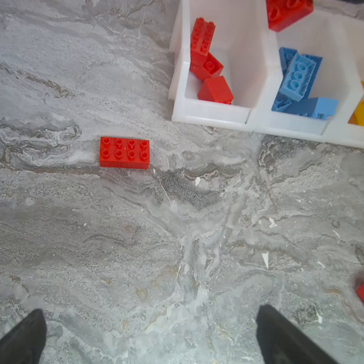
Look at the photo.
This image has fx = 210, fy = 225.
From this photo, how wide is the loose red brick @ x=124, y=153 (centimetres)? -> 3.6
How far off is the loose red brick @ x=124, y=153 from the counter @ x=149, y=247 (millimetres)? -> 116
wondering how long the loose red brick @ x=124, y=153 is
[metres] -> 0.063
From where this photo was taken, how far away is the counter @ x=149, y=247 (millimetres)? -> 265
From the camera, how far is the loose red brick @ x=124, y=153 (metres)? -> 0.275
